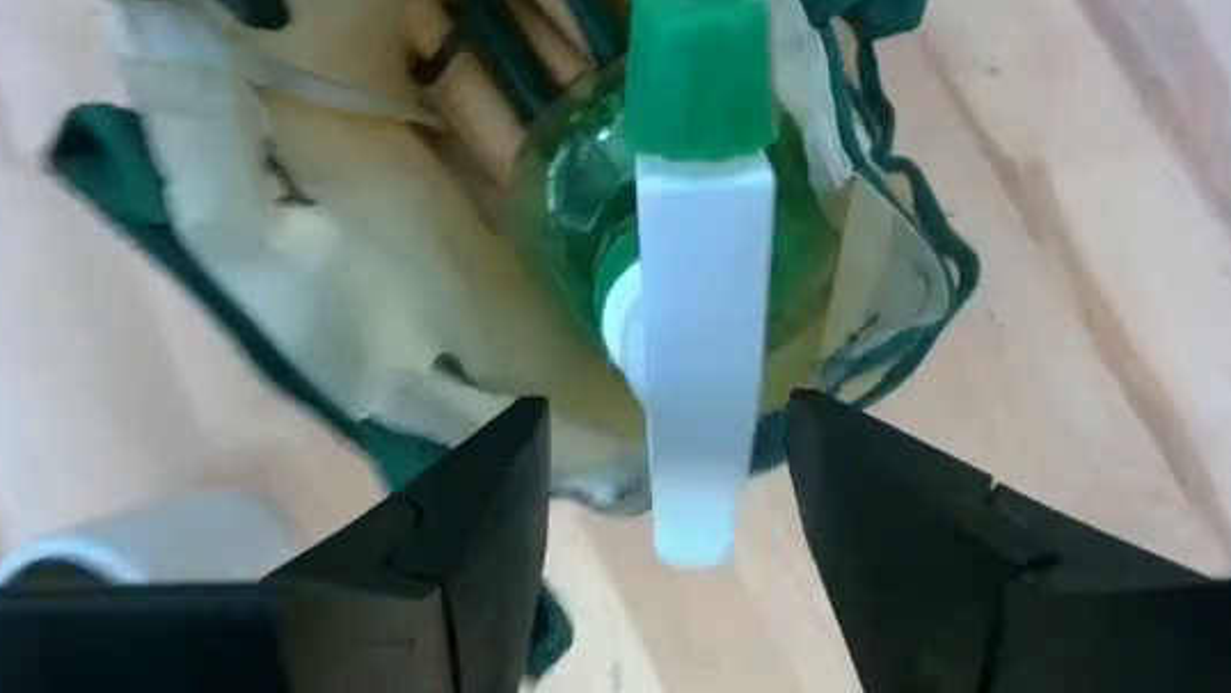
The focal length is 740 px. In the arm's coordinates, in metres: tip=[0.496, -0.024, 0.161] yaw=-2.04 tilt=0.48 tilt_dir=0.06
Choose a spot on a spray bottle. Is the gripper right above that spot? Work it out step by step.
Spray bottle: at (692, 213)
Where the gripper would land: (739, 368)
Offset right in the image ≈ 0.008 m (as if seen from straight overhead; perspective puts the point's pixel left of the landing spot)
Offset up in the image ≈ 0.026 m
Image right, in the arm's axes = (cos(yaw), sin(yaw)) = (cos(-2.04), sin(-2.04)) = (-0.452, -0.892)
Image up, in the arm's axes = (-sin(yaw), cos(yaw)) = (0.892, -0.452)
Move = offset right × image right + offset up × image up = 0.008 × (-0.452, -0.892) + 0.026 × (0.892, -0.452) = (0.020, -0.019) m
Goal = tip + move = (0.496, -0.024) + (0.020, -0.019) = (0.516, -0.043) m
Distance to move = √(0.020² + (-0.019)²) = 0.028 m
Lined up (within 0.02 m)? 0.028 ≥ 0.02, so no
